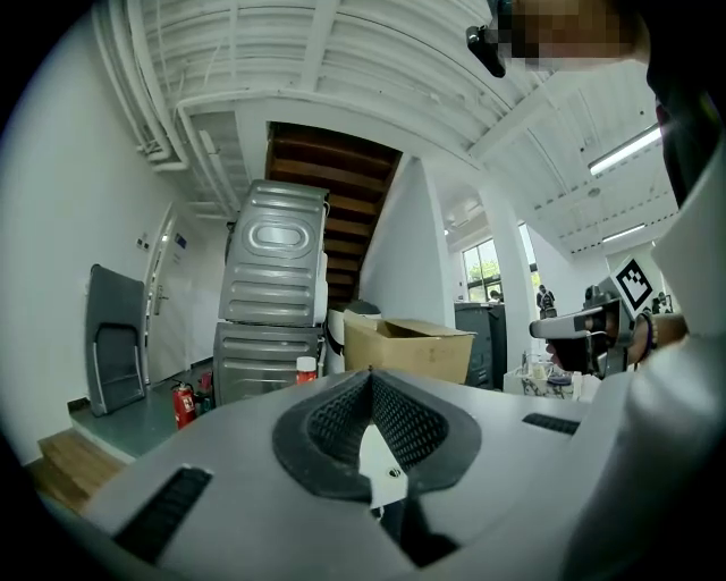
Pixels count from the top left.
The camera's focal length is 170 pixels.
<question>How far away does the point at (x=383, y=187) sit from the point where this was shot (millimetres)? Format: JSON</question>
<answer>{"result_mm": 1703}</answer>
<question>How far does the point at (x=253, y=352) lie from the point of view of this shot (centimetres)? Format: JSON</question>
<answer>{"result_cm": 69.9}</answer>
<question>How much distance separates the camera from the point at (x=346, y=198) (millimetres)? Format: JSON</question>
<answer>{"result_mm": 1755}</answer>
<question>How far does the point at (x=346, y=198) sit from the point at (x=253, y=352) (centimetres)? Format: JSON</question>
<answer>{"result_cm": 170.7}</answer>
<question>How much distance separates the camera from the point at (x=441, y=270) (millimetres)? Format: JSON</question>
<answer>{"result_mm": 1138}</answer>
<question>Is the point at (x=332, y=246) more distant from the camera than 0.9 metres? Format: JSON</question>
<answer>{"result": true}</answer>
